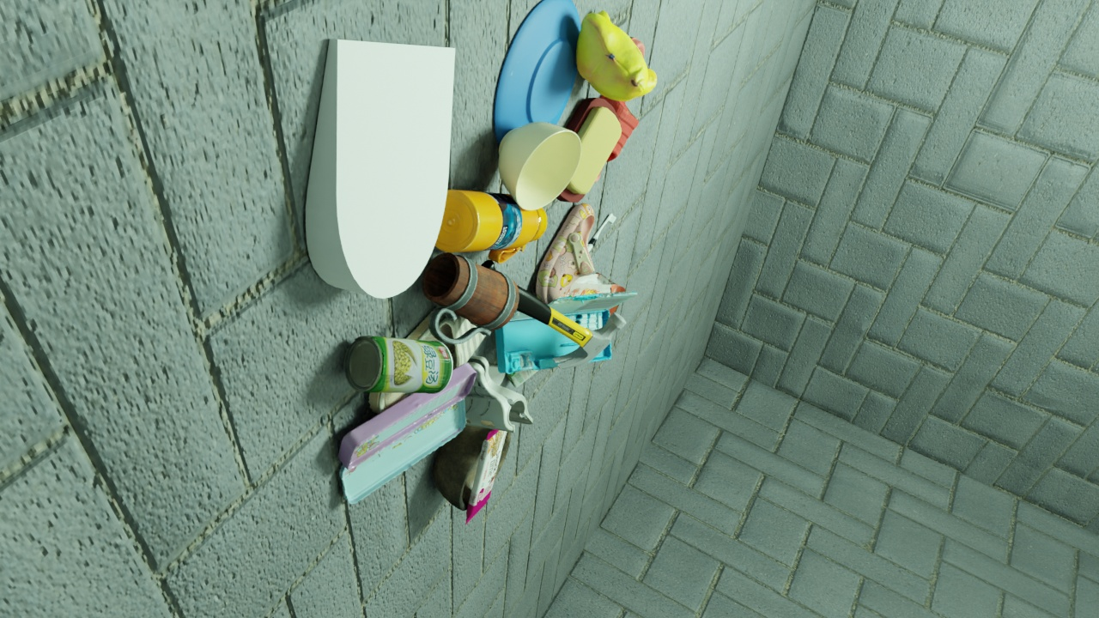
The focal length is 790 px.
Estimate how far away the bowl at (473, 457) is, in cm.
135.5
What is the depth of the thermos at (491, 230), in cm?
104.7
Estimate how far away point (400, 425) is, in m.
1.054
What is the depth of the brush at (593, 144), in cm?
123.2
